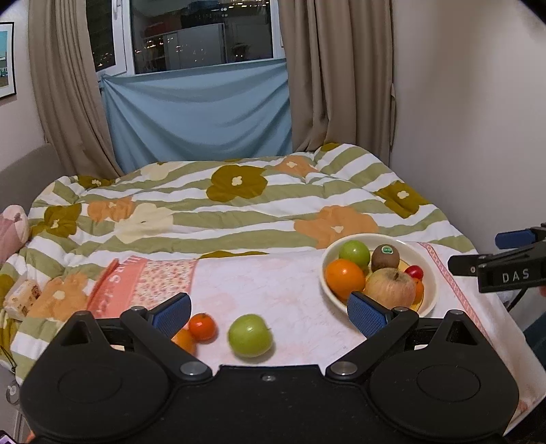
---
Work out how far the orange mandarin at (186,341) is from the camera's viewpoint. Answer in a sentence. Along the camera's viewing axis, the orange mandarin at (186,341) is 0.288 meters out.
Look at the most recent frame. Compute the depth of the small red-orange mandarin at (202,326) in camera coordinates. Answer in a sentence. By my estimate, the small red-orange mandarin at (202,326) is 0.313 meters from the camera.
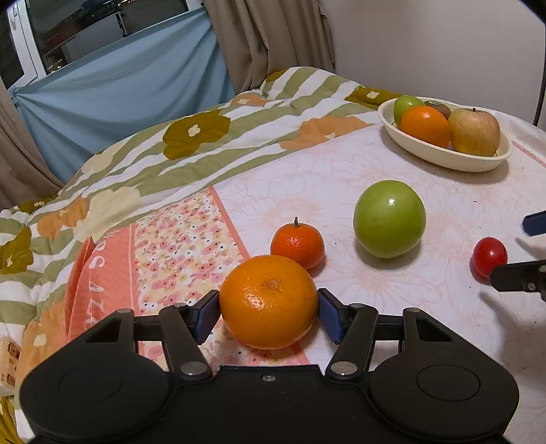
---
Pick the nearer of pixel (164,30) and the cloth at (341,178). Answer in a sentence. Comparing pixel (164,30) with the cloth at (341,178), the nearer to the camera is the cloth at (341,178).
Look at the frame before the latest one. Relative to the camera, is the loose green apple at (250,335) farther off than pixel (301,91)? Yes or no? No
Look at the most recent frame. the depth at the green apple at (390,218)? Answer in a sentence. The green apple at (390,218) appears at a camera distance of 0.151 meters.
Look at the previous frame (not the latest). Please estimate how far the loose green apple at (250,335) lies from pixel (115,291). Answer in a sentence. distance from the loose green apple at (250,335) to pixel (115,291) is roughly 0.276 meters
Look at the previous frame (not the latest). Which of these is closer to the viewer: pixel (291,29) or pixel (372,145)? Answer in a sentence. Of pixel (291,29) and pixel (372,145), the one in front from the camera's view is pixel (291,29).
